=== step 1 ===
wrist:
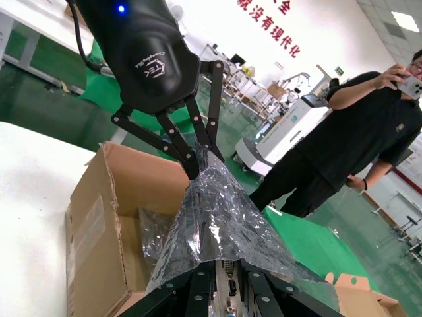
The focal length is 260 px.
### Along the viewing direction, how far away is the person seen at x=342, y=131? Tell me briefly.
That's 1.49 metres.

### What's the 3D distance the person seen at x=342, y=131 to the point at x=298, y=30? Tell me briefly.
It's about 5.81 metres.

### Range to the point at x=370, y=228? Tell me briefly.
Its depth is about 5.37 metres.

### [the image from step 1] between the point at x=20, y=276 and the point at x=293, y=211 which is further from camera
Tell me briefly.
That would be the point at x=293, y=211.

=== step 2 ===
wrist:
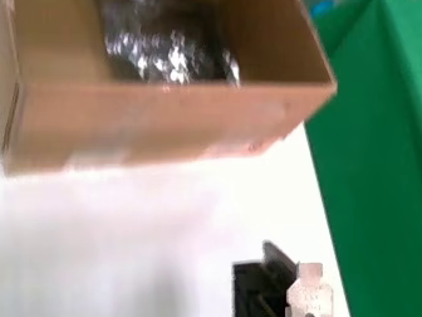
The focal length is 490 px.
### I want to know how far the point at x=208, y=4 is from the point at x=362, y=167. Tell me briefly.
Somewhere around 0.47 metres.

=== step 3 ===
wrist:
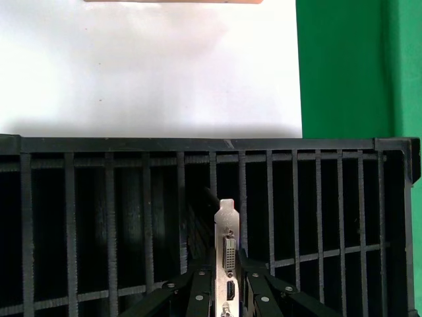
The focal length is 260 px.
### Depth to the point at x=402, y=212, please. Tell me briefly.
It's about 0.38 metres away.

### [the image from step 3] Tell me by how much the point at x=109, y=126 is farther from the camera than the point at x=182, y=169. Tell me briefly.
About 0.08 metres further away.

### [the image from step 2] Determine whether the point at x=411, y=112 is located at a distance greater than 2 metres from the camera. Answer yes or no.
No

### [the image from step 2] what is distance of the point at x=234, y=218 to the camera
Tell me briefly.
I'd say 0.58 metres.

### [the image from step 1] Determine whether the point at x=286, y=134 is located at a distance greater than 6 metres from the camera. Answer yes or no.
No

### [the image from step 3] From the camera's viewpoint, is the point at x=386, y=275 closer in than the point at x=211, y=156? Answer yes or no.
No

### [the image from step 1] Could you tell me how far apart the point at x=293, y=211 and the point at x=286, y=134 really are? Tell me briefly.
Around 1.45 metres, point to point.

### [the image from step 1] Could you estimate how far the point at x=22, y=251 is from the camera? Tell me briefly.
Its depth is about 0.36 metres.

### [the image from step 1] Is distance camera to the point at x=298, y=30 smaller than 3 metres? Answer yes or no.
No

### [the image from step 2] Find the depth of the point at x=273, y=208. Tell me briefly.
The camera is 0.61 metres from the point at x=273, y=208.

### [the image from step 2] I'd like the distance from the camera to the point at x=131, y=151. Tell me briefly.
Estimated at 0.52 metres.

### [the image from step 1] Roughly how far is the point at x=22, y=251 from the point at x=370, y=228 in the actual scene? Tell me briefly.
Around 6.30 metres, point to point.

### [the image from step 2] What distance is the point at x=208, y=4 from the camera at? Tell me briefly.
Estimated at 0.69 metres.

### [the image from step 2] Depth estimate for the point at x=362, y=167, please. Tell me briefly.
Around 0.97 metres.

